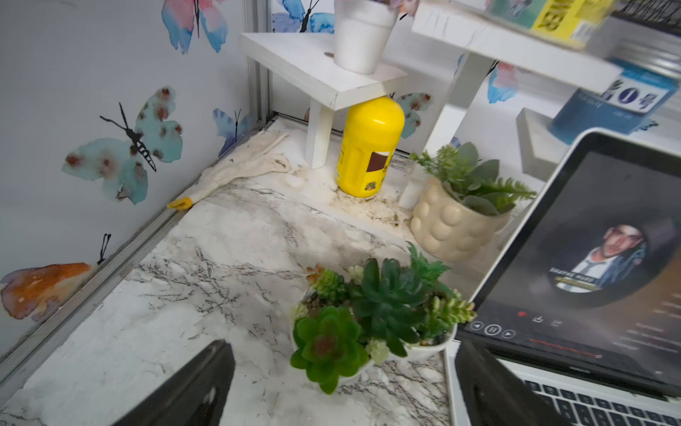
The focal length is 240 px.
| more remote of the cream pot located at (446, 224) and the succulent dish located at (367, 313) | cream pot |
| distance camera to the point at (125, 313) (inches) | 8.6 |
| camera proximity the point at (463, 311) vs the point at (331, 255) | point at (463, 311) |
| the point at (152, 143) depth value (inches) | 12.9 |
